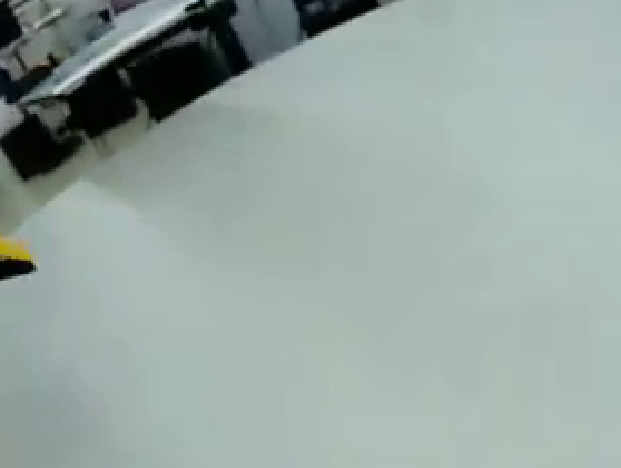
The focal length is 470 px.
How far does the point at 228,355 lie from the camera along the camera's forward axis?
20.8 centimetres

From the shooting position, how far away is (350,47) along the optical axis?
22.09 inches

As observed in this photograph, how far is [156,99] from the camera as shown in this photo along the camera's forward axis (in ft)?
9.13

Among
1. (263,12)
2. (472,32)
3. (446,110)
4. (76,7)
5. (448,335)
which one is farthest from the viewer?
(76,7)

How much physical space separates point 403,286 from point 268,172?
162 millimetres

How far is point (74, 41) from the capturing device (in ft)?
13.62

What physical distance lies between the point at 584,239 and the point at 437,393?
114 millimetres

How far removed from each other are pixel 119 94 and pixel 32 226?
10.826 feet

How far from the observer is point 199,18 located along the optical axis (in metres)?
0.59

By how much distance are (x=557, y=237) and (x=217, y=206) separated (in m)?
0.22

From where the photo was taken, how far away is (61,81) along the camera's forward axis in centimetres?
49.6

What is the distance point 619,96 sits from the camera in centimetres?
31.3

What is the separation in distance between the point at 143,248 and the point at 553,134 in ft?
0.95

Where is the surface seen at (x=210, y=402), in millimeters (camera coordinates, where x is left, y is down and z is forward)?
(42, 71, 188)

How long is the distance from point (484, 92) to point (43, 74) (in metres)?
0.68

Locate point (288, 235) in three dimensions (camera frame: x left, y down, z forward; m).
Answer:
(0.013, 0.001, 0.269)

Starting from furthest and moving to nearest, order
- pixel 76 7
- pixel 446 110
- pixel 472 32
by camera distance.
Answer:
1. pixel 76 7
2. pixel 472 32
3. pixel 446 110

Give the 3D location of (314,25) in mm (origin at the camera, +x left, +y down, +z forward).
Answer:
(-46, -978, 2050)

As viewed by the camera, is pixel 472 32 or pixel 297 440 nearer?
pixel 297 440

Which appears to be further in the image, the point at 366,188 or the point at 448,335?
the point at 366,188

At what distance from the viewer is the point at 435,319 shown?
0.19 m

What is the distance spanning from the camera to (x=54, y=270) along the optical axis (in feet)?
1.08

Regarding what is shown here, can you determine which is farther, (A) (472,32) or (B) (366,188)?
(A) (472,32)
